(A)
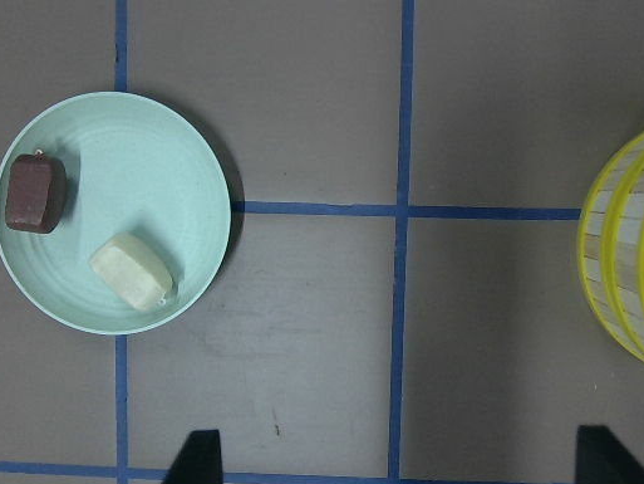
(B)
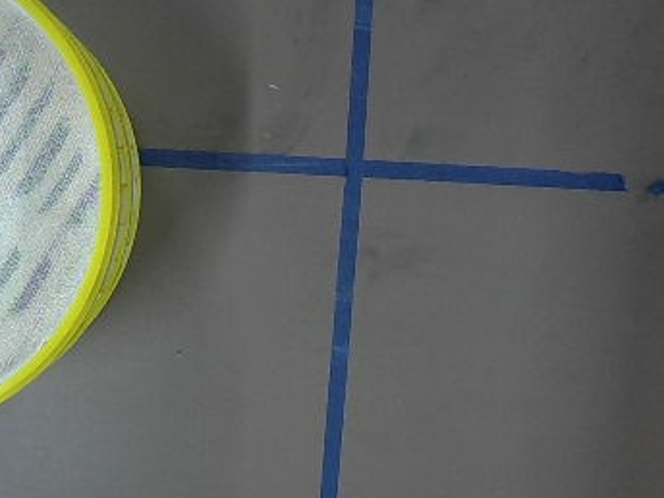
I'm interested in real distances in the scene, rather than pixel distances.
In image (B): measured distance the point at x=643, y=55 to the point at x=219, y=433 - 31.6 centimetres.
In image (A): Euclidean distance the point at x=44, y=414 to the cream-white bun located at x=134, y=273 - 17.4 centimetres.
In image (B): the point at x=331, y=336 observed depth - 50.7 centimetres.
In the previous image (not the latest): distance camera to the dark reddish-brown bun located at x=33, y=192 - 47.1 centimetres.
